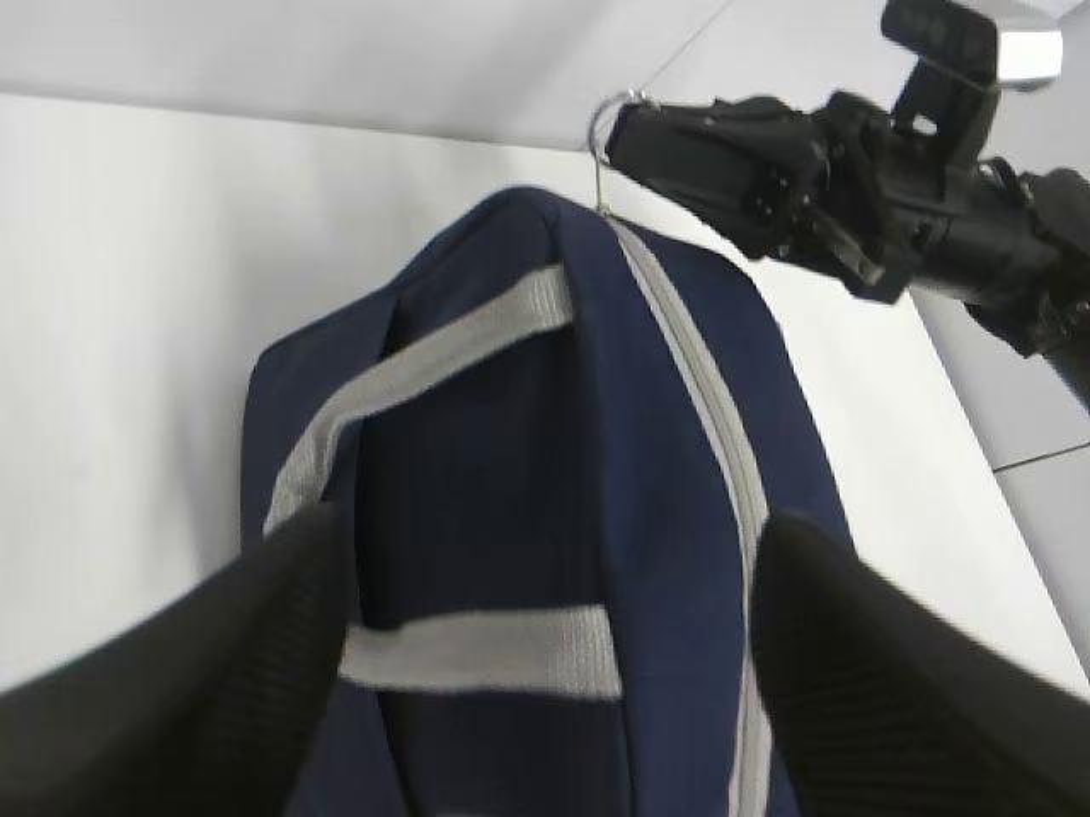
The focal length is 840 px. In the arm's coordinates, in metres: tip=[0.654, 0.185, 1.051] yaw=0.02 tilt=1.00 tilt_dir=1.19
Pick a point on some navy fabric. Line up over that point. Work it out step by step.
Navy fabric: pixel (550, 477)
Spot straight below the gripper: (177, 763)
Gap right in the picture: about 0.046 m
Gap up in the picture: about 0.058 m
Picture right, in the arm's axes = (cos(yaw), sin(yaw)) = (cos(0.02), sin(0.02)) = (1.000, 0.020)
Picture up, in the arm's axes = (-sin(yaw), cos(yaw)) = (-0.020, 1.000)
Move = gap right * picture right + gap up * picture up = 0.046 * (1.000, 0.020) + 0.058 * (-0.020, 1.000) = (0.045, 0.059) m
Target = tip + move = (0.654, 0.185) + (0.045, 0.059) = (0.699, 0.244) m
Distance to move = sqrt(0.045^2 + 0.059^2) = 0.074 m
Lined up before the move (within 0.02 m)? 0.074 >= 0.02, so no
